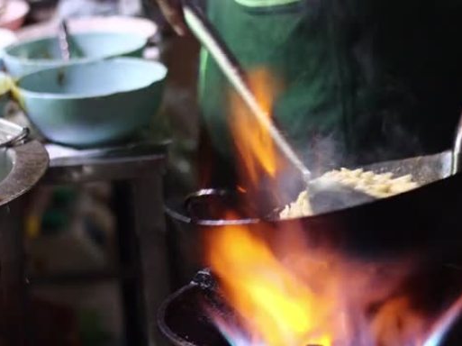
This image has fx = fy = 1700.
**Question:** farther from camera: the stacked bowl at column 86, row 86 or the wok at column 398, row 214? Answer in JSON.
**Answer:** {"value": "stacked bowl"}

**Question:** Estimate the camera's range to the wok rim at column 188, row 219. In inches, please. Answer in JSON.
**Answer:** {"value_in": 69.7}

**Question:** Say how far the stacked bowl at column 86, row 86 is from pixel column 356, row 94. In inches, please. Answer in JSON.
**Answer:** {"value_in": 15.2}

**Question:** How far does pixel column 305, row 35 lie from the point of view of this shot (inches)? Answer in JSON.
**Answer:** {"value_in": 85.8}

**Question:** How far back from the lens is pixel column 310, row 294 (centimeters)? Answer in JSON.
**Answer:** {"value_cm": 179.9}

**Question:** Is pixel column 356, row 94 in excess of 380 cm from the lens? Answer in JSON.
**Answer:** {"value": false}

